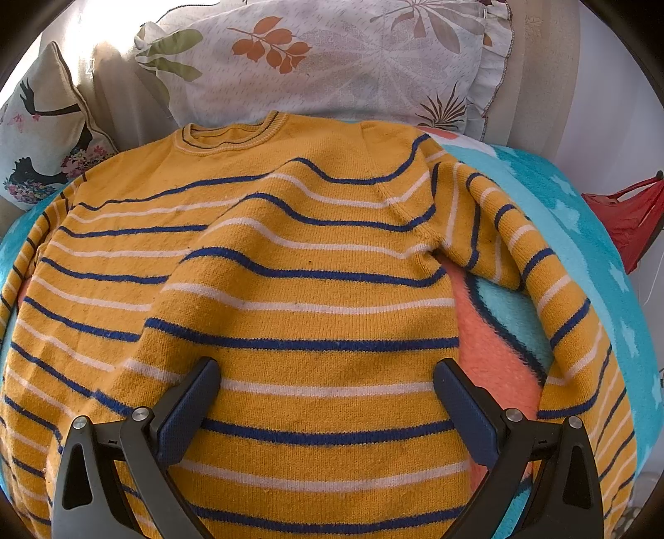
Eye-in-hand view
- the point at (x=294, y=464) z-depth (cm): 8.1
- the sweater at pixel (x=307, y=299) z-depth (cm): 12.0
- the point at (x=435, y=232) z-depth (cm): 13.5
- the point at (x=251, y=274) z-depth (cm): 12.0
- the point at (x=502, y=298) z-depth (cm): 12.9
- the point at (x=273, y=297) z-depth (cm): 11.9
